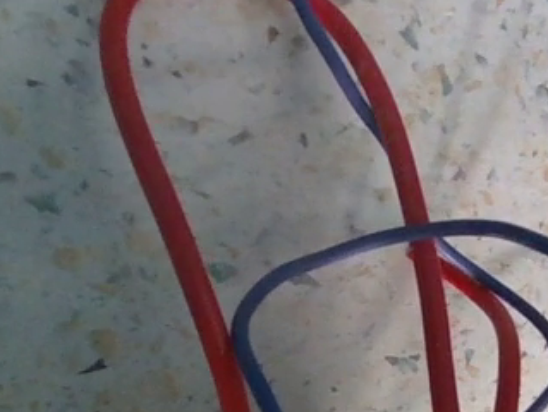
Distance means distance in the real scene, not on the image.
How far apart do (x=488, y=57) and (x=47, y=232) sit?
0.071 meters

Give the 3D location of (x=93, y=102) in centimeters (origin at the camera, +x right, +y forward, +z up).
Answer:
(-2.1, 8.1, 1.2)

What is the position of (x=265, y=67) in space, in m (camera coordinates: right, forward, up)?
(-0.001, 0.091, 0.018)

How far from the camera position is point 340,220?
0.097 meters

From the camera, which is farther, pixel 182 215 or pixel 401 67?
pixel 401 67

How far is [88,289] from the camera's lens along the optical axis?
0.269ft

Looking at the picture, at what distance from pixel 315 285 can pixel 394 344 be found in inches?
0.70

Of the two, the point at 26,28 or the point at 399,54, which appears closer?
the point at 26,28

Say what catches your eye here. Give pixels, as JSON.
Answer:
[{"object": "red wire", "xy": [160, 205]}]

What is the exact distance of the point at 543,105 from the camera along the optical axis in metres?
0.113

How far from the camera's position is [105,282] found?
8.3cm

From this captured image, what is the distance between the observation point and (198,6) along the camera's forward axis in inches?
3.40

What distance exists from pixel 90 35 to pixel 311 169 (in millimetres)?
33

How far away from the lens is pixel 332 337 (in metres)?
0.097

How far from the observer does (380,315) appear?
101 millimetres

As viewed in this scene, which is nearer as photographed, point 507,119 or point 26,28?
point 26,28

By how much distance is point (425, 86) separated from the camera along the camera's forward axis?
0.102m

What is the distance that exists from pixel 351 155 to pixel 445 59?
2.2cm
